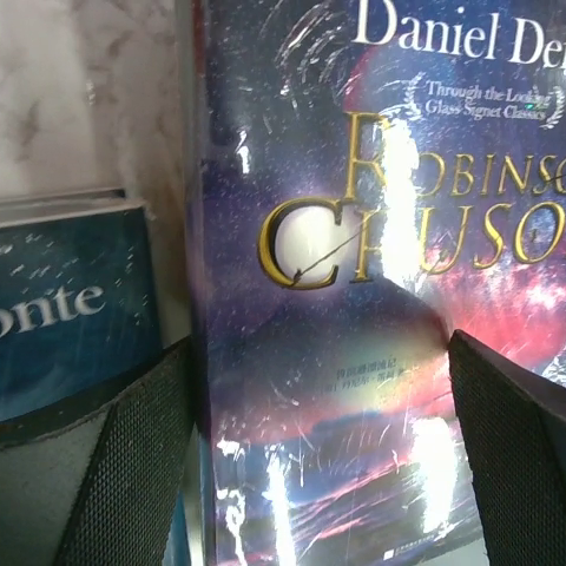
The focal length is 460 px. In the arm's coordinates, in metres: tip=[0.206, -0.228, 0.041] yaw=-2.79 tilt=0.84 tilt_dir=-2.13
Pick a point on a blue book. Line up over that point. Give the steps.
Blue book: pixel (51, 305)
Going straight down, the gripper lands at: (323, 342)
Gap right in the picture ≈ -0.069 m
Gap up in the picture ≈ 0.029 m
Picture right, in the arm's axes = (cos(yaw), sin(yaw)) = (cos(-2.79), sin(-2.79)) = (-0.939, -0.344)
Picture up, in the arm's axes = (-sin(yaw), cos(yaw)) = (0.344, -0.939)
Move = gap right * picture right + gap up * picture up = -0.069 * (-0.939, -0.344) + 0.029 * (0.344, -0.939) = (0.075, -0.003) m
Goal = tip + move = (0.206, -0.228) + (0.075, -0.003) = (0.281, -0.231) m
Length of the move = sqrt(0.075^2 + (-0.003)^2) = 0.075 m
Already lined up (within 0.02 m)? 0.075 >= 0.02, so no
